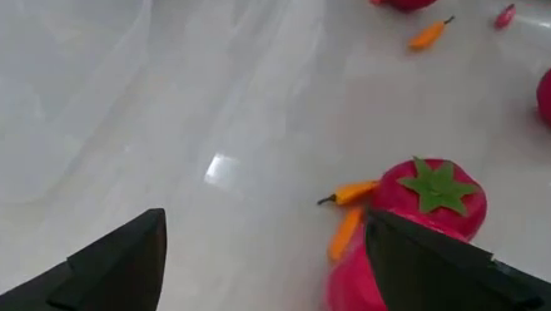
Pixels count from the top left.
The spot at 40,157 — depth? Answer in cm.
27.2cm
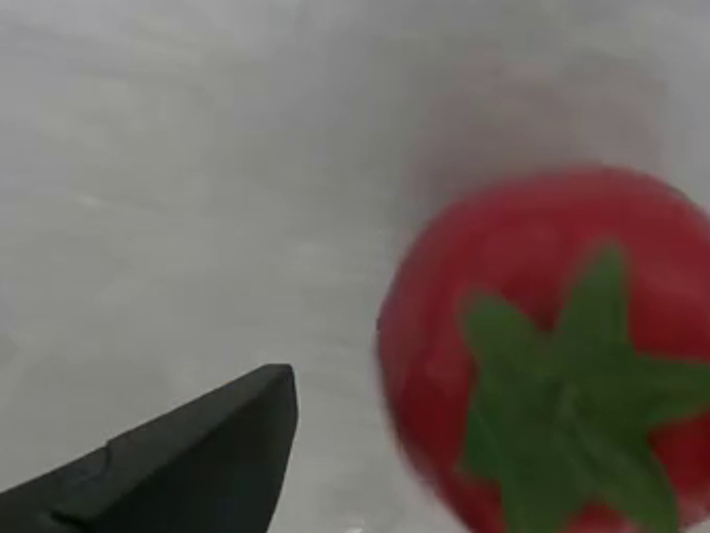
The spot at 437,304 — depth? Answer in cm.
10.5cm
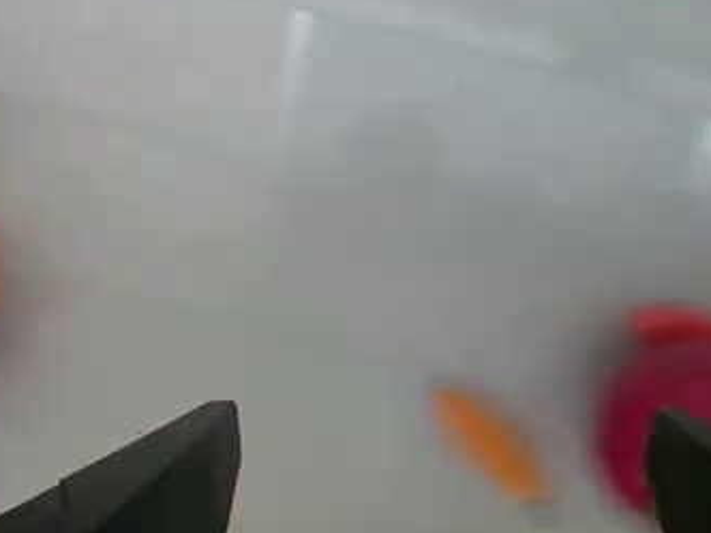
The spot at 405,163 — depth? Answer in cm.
25.1cm
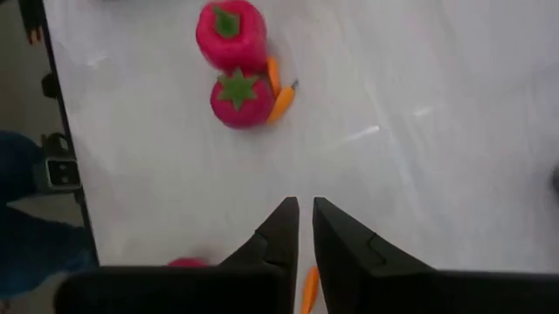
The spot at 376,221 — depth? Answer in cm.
31.2cm
